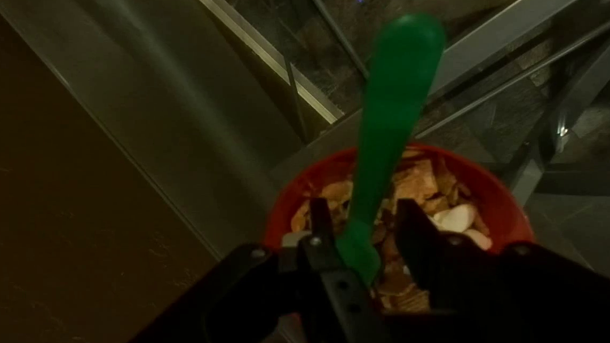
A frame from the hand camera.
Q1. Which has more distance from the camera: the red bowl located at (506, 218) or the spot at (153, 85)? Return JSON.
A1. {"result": "spot at (153, 85)"}

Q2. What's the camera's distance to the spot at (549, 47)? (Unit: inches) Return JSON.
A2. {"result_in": 32.5}

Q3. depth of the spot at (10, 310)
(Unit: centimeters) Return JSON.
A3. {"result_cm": 23.0}

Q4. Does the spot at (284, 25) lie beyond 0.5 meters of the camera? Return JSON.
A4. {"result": true}

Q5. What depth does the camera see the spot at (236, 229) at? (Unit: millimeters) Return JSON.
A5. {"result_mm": 260}

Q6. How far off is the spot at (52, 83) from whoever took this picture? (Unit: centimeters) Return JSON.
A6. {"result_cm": 32.6}

